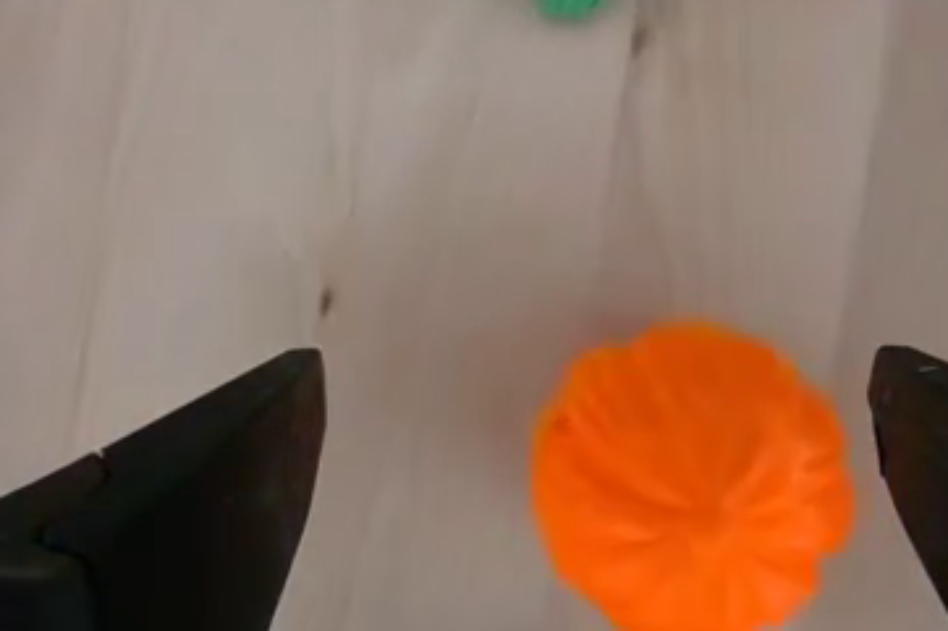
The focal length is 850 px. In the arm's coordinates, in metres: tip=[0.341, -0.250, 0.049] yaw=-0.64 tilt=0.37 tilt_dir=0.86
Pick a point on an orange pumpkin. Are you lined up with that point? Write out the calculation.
Orange pumpkin: at (695, 498)
Where the gripper would land: (555, 357)
Offset right in the image ~ 0.016 m
Offset up in the image ~ -0.015 m
Image right, in the arm's axes = (cos(yaw), sin(yaw)) = (cos(-0.64), sin(-0.64)) = (0.802, -0.597)
Image up, in the arm's axes = (-sin(yaw), cos(yaw)) = (0.597, 0.802)
Move = offset right * image right + offset up * image up = 0.016 * (0.802, -0.597) + (-0.015) * (0.597, 0.802) = (0.004, -0.022) m
Goal = tip + move = (0.341, -0.250) + (0.004, -0.022) = (0.345, -0.272) m
Distance to move = sqrt(0.004**2 + (-0.022)**2) = 0.022 m
Lined up (within 0.02 m)? 0.022 >= 0.02, so no
